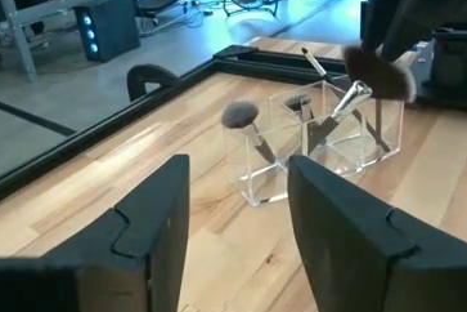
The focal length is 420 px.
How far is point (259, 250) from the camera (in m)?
0.364
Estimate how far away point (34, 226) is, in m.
0.438
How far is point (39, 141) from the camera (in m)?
2.438
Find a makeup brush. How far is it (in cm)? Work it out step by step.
Position in the image: (387, 78)
Opposite edges: (343, 61), (415, 93)
Size in pixels = sqrt((415 - 343)**2 + (93 - 61)**2) = 79 px
Real size ~ 6.7 cm
Depth = focal length * real size / size in pixels = 420 * 6.7 / 79 = 35.6 cm
